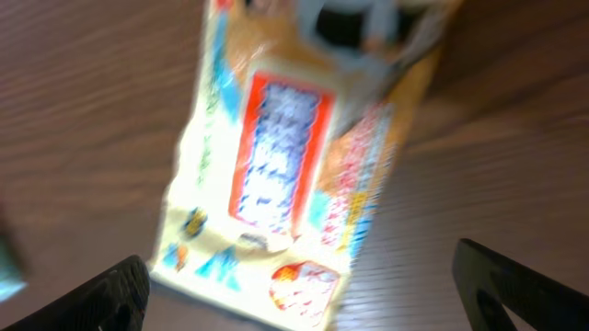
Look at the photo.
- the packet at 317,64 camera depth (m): 0.14
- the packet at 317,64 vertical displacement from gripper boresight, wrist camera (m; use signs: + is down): -0.06
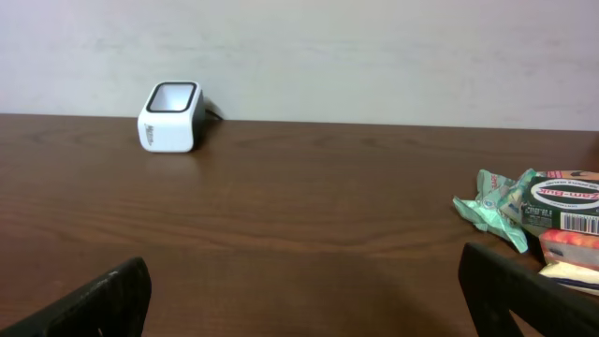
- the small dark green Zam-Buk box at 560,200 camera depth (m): 0.29
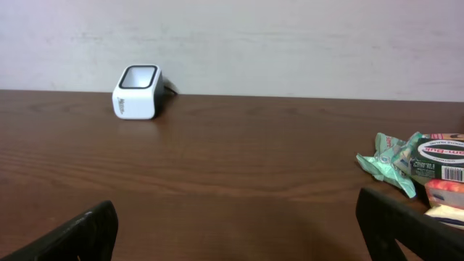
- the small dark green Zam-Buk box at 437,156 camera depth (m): 0.29
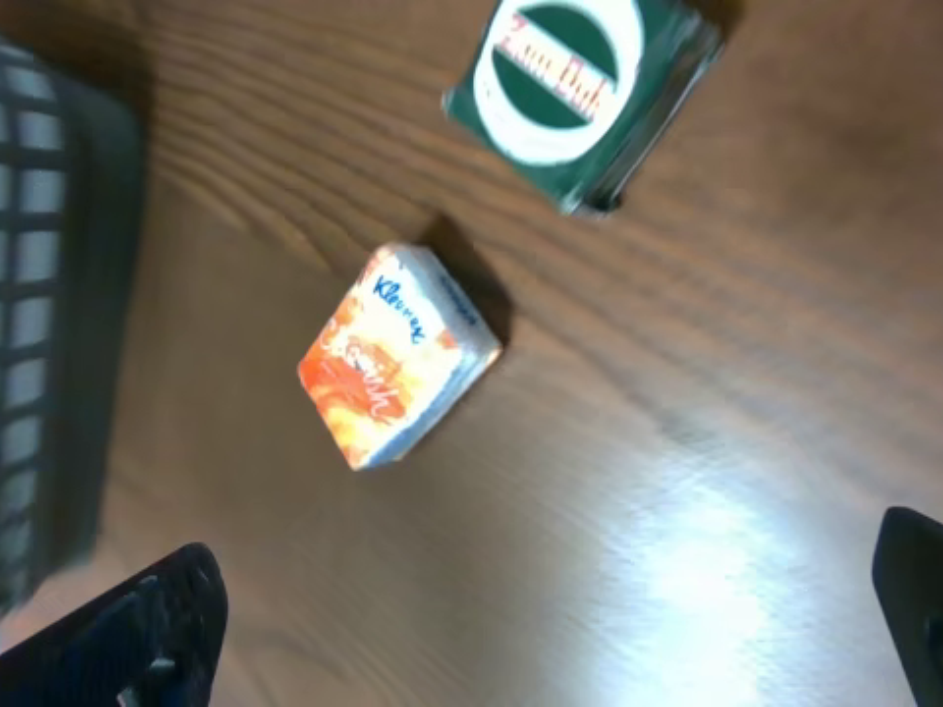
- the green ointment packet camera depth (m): 0.18
